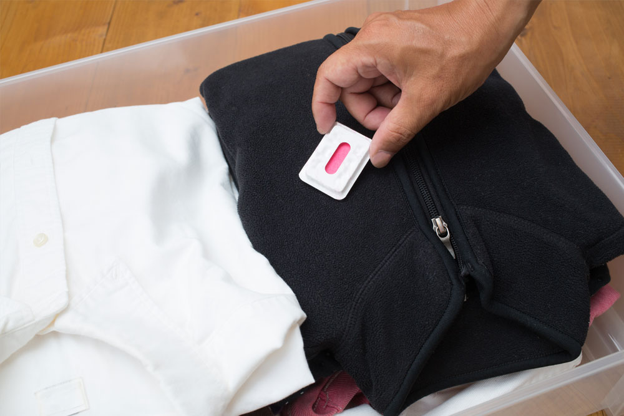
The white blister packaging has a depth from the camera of 0.587 m.
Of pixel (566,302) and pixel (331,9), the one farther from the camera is pixel (331,9).
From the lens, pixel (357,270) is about 0.554 m away.
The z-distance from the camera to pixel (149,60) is 0.817 m.
